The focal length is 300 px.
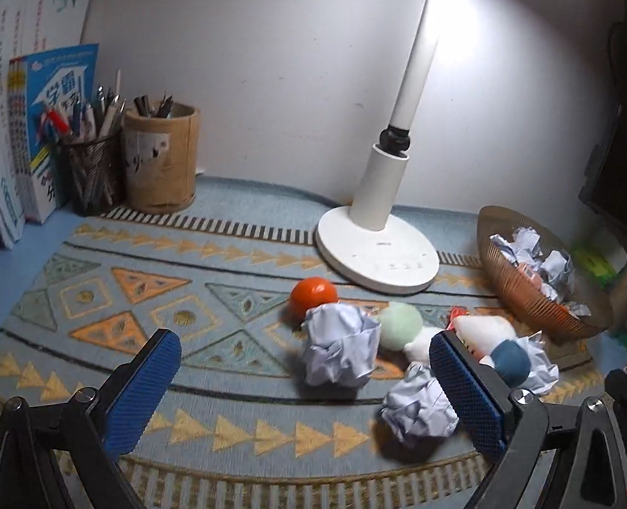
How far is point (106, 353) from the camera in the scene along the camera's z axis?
0.178 m

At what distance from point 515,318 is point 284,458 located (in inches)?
12.85

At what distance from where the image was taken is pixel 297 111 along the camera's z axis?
0.356 m

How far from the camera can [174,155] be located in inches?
11.54

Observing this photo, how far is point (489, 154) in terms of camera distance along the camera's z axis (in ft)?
1.310

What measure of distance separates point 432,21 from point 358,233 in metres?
0.266

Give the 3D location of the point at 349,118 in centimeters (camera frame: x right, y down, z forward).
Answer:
(4.8, -17.9, 36.4)

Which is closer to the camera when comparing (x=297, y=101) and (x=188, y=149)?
(x=188, y=149)

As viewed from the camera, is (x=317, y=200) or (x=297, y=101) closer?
(x=297, y=101)

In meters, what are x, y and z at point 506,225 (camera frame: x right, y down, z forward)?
(0.321, -0.046, 0.421)

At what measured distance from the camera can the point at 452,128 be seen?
1.227ft

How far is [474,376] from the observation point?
0.253 ft

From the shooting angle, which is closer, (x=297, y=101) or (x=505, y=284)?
(x=505, y=284)

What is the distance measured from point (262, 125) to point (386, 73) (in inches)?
6.97

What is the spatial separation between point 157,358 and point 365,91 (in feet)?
1.230

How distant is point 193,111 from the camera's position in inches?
12.28

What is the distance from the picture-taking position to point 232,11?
26.6cm
